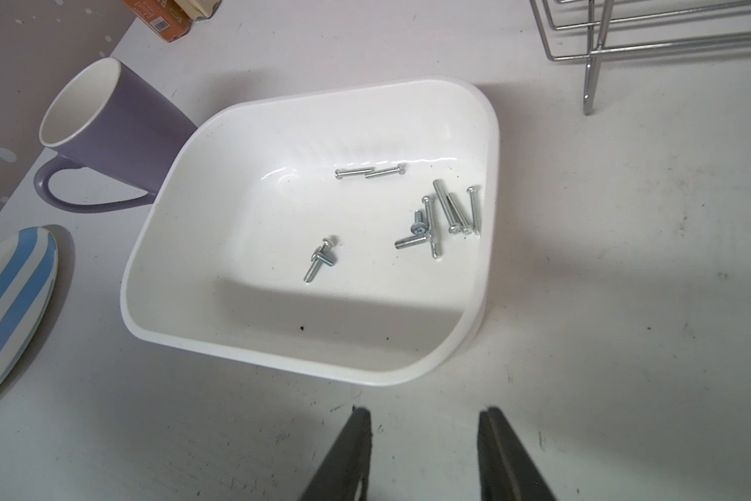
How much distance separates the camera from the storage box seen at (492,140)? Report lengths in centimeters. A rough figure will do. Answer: Roughly 17 cm.
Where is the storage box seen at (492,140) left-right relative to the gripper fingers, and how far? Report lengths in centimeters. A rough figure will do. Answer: Probably 3 cm right.
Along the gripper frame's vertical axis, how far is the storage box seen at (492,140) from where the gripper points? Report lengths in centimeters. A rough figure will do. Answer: I'd say 5 cm up.
